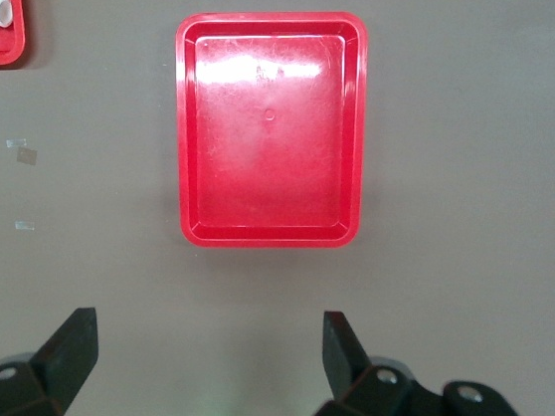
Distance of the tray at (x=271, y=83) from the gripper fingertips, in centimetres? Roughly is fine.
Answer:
The gap is 45cm.
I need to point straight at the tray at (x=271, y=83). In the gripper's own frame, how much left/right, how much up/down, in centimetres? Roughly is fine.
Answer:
You'd move 6cm right and 15cm up.
